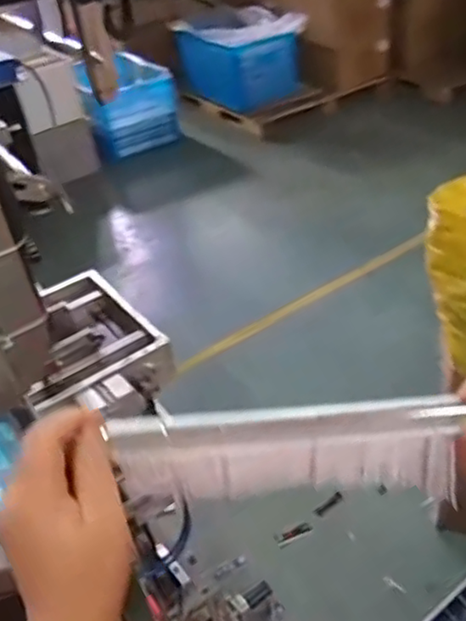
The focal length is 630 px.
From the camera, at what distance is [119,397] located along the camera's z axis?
0.90 m

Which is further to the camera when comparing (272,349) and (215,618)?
(272,349)

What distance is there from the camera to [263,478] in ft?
1.38

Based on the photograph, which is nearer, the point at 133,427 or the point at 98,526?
the point at 98,526

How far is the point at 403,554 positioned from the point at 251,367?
1.15 meters

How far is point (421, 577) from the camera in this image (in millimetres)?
1527

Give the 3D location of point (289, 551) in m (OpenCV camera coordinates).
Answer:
(0.148, 0.622, 1.629)

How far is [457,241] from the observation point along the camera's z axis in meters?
1.19

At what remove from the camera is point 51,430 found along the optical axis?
34.9cm

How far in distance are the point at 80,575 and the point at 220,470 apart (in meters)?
0.11

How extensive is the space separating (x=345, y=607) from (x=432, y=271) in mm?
886

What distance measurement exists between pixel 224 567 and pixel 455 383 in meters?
0.79

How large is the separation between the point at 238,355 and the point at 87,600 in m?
2.25

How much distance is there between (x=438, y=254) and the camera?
1.25 meters

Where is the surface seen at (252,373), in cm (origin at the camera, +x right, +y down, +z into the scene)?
(8.4, 25.7, 256.7)

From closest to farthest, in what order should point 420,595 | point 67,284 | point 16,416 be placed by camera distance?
point 16,416 < point 67,284 < point 420,595

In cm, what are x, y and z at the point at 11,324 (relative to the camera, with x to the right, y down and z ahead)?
(-26.0, 1.6, 77.0)

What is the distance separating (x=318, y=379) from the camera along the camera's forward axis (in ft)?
8.31

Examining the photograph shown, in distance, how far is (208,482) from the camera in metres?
0.42

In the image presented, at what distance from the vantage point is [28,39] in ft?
3.00

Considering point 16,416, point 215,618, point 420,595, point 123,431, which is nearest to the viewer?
point 123,431

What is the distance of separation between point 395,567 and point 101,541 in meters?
1.40
